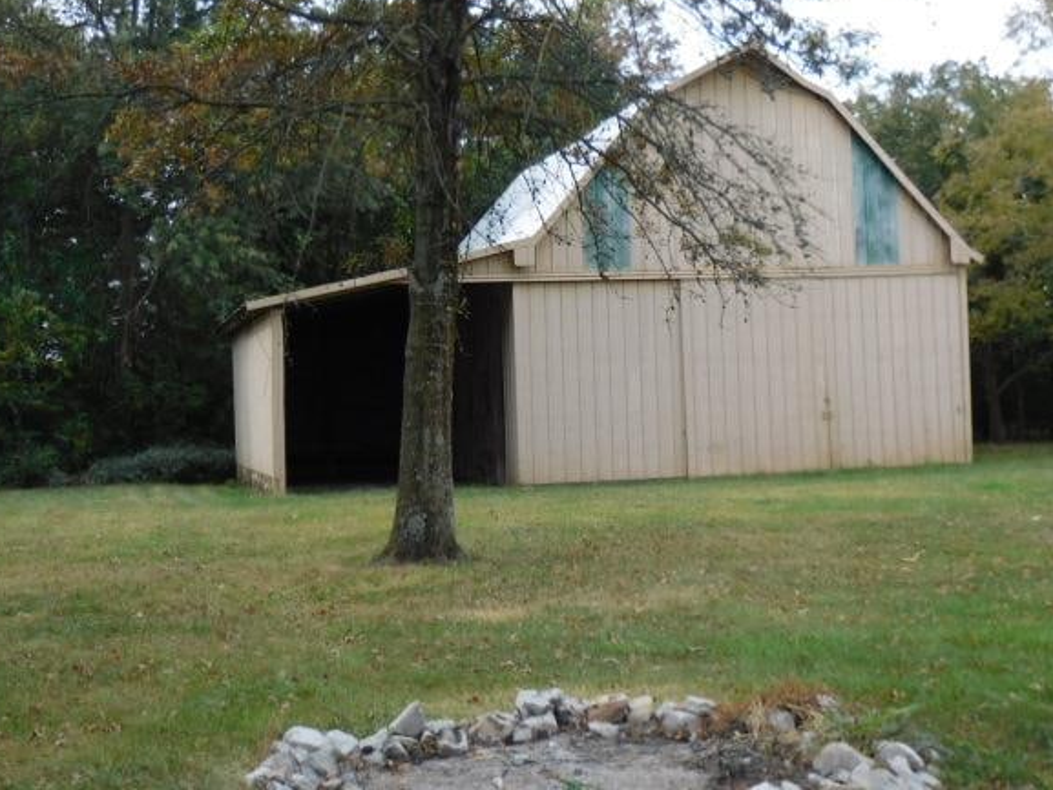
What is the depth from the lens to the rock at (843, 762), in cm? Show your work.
Edge pixels: (811, 763), (868, 763)
Real span across the view ≈ 21.0 cm
Apparent span = 868 - 811 = 57 px
Focal length ≈ 1440 px
Distance = focal length × real span / apparent span = 1440 × 21.0 / 57 = 530.5 cm
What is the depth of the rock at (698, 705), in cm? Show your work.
Edge pixels: (682, 699), (714, 710)
Real span across the view ≈ 14.2 cm
Apparent span = √((714 - 682)² + (710 - 699)²) = 34 px
Distance = focal length × real span / apparent span = 1440 × 14.2 / 34 = 601.4 cm
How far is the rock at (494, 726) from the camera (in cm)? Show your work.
Edge pixels: (472, 727), (516, 727)
Real span across the view ≈ 18.0 cm
Apparent span = 516 - 472 = 44 px
Distance = focal length × real span / apparent span = 1440 × 18.0 / 44 = 589.1 cm
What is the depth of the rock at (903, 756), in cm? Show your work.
Edge pixels: (875, 753), (924, 760)
Real span across the view ≈ 18.9 cm
Apparent span = √((924 - 875)² + (760 - 753)²) = 49 px
Distance = focal length × real span / apparent span = 1440 × 18.9 / 49 = 555.4 cm
